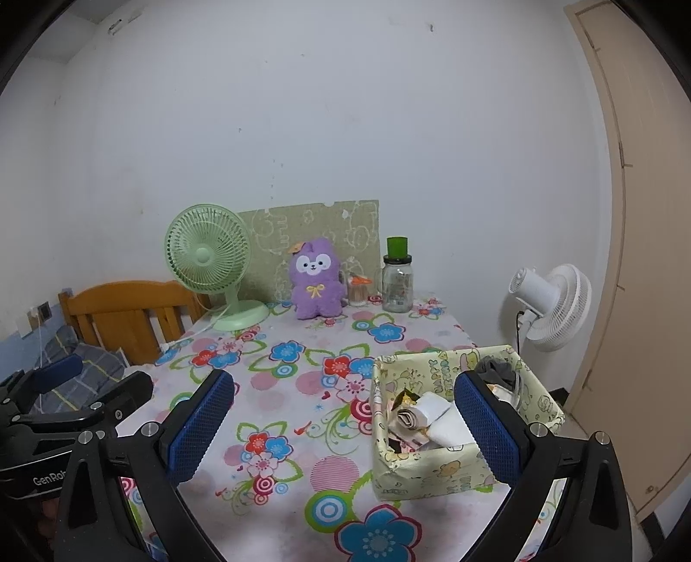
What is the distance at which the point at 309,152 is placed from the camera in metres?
0.66

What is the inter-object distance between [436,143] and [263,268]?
640 millimetres

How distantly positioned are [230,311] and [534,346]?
90.2 cm

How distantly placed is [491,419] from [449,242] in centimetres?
76.0

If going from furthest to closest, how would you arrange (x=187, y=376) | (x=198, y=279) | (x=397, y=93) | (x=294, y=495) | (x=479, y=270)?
1. (x=479, y=270)
2. (x=397, y=93)
3. (x=198, y=279)
4. (x=187, y=376)
5. (x=294, y=495)

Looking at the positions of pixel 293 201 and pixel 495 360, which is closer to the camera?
pixel 495 360

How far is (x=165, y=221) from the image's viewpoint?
2.325 ft

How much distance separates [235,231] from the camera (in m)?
0.54

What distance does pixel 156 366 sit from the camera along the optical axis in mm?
479

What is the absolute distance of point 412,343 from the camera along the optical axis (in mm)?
531

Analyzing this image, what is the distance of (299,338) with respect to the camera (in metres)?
0.59

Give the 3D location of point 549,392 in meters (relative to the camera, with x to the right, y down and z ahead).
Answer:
(1.105, 0.515, 1.037)

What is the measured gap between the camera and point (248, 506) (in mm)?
217

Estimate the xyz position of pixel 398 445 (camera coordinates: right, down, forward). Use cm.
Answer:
(6.3, 17.1, 26.8)

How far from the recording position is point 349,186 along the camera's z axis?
0.70 meters

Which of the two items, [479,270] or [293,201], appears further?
[479,270]

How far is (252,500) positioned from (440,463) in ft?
0.69

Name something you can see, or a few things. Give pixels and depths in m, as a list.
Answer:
- purple plush toy [316, 277]: 0.667 m
- green desk fan [210, 260]: 0.531 m
- pale yellow fabric box [432, 471]: 0.179 m
- white fan [553, 307]: 0.609 m
- green lid [397, 248]: 0.624 m
- flowered table [277, 389]: 0.423 m
